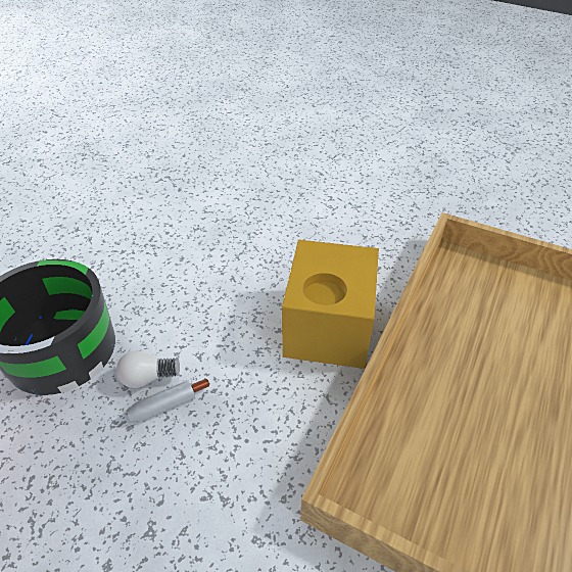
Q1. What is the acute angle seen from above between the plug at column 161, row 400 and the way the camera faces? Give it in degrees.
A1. 63

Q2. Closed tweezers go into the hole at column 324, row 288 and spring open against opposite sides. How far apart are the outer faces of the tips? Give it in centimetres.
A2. 2.7

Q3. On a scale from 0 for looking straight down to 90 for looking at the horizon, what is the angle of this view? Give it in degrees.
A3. 44

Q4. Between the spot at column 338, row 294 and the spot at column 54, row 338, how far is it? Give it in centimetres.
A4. 16.8

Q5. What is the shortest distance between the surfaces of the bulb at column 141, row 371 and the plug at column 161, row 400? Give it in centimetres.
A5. 0.5

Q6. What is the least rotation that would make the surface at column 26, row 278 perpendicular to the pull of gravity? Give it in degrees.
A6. 87

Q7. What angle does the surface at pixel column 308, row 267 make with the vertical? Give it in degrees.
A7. 90

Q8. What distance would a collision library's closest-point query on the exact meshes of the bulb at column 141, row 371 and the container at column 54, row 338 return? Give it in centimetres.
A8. 1.5

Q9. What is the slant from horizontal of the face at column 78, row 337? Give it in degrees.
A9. 87

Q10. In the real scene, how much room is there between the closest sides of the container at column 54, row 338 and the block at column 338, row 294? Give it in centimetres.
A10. 11.1

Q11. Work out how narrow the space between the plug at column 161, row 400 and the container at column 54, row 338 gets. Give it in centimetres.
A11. 4.0

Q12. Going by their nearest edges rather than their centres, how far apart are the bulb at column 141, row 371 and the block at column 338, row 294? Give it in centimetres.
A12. 6.6

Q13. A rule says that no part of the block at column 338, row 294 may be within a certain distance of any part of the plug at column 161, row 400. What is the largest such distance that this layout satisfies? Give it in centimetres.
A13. 5.1

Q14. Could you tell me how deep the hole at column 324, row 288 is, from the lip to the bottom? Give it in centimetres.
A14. 0.8

